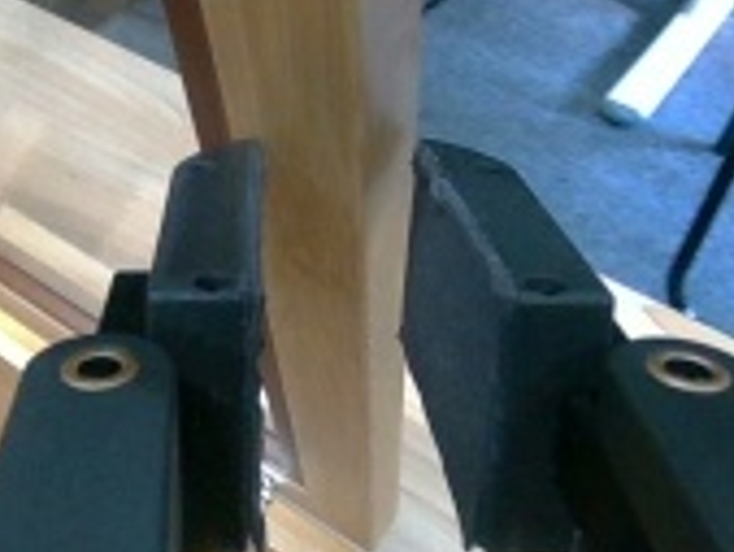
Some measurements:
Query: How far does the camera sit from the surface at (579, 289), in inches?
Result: Approximately 3.1 in
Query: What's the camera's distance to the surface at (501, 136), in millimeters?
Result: Approximately 1451 mm
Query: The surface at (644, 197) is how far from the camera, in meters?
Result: Approximately 1.391 m
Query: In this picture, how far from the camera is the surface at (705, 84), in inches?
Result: Approximately 63.1 in
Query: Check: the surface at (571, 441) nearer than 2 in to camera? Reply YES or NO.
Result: NO
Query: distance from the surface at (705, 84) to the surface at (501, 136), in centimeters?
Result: Approximately 39.5 cm
